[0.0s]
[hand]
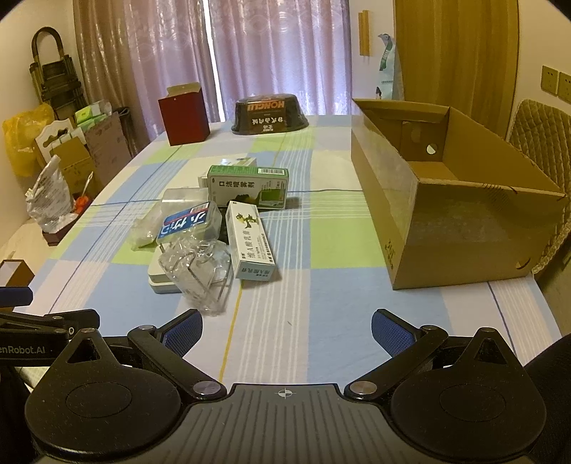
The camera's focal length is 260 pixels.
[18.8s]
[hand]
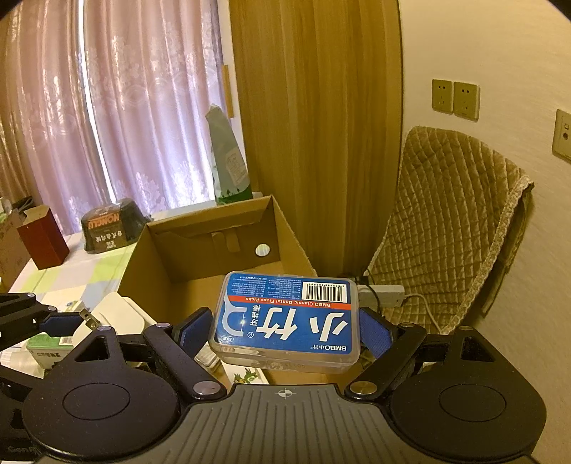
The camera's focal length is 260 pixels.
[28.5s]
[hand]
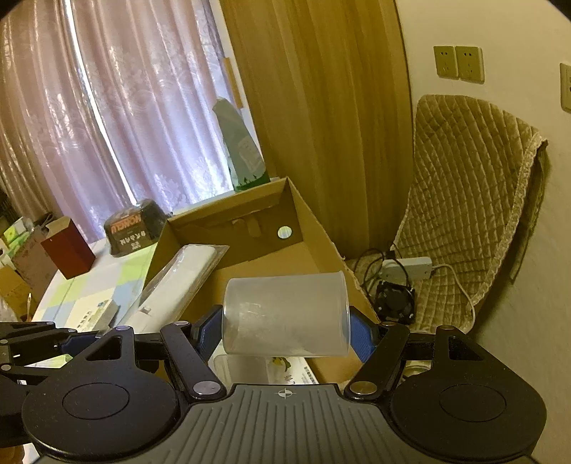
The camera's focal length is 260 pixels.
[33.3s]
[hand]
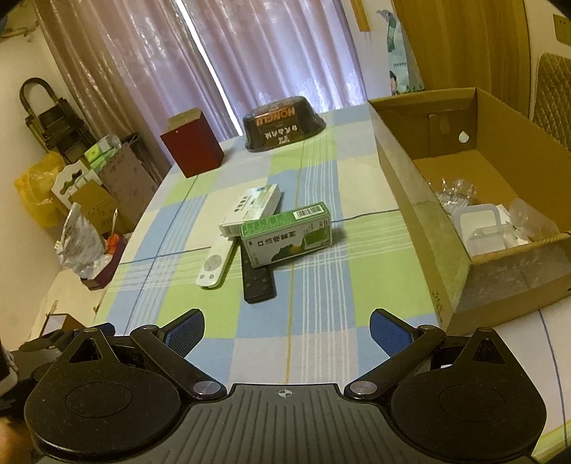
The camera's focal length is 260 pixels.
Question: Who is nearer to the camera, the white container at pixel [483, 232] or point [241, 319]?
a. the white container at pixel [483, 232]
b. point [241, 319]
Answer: a. the white container at pixel [483, 232]

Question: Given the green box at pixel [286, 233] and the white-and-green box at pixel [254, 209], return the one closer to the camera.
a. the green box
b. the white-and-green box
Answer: a. the green box

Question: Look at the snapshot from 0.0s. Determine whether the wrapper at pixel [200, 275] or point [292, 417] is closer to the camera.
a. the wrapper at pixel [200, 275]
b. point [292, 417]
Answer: b. point [292, 417]

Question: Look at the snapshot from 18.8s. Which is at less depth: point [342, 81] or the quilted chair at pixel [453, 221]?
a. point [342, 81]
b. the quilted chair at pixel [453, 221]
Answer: b. the quilted chair at pixel [453, 221]

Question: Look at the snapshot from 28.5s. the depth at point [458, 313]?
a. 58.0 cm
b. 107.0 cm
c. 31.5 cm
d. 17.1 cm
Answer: a. 58.0 cm

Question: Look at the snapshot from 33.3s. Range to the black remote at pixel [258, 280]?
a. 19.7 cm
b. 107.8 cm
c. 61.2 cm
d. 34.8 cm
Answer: d. 34.8 cm

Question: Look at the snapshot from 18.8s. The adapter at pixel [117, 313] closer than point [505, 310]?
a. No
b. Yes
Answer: b. Yes

